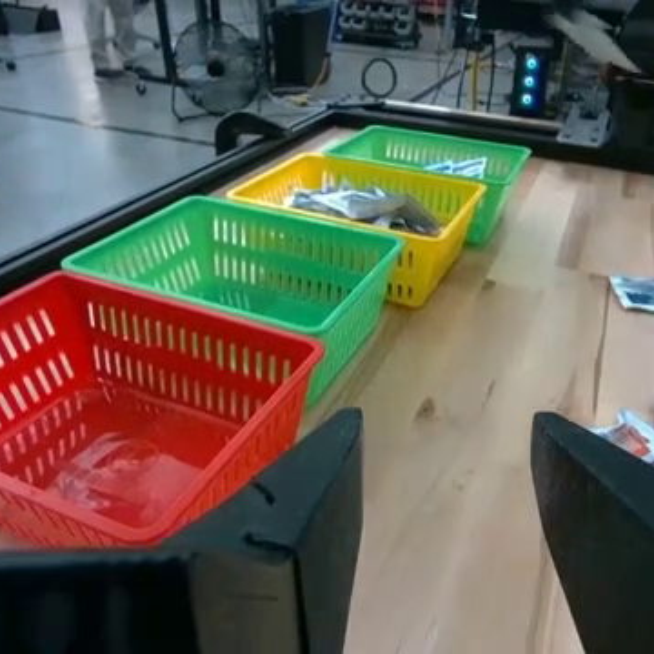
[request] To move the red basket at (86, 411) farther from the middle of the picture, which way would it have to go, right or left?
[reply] left
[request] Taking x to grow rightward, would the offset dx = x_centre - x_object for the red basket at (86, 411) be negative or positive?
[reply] positive
